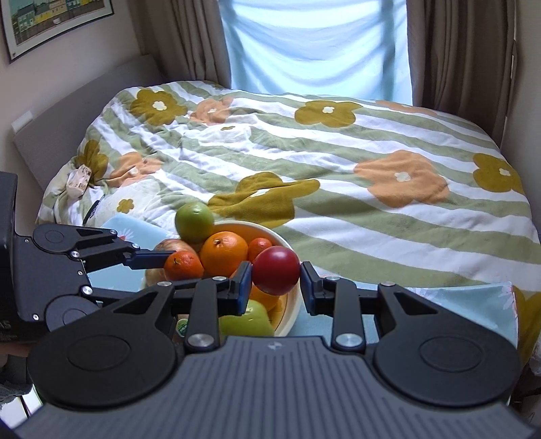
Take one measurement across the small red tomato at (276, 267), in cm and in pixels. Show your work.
Physical span ≈ 2.8 cm
Opposite edges: (273, 294), (279, 246)
Span in pixels = √((279 − 273)² + (294 − 246)²) = 48 px
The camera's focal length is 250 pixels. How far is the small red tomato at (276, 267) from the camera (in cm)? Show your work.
Distance = focal length × physical span ÷ span in pixels = 250 × 2.8 ÷ 48 = 14.6 cm
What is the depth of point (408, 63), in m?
1.055
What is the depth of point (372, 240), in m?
0.537
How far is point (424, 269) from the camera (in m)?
0.446
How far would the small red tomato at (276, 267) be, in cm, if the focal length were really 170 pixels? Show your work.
Distance = focal length × physical span ÷ span in pixels = 170 × 2.8 ÷ 48 = 9.9 cm
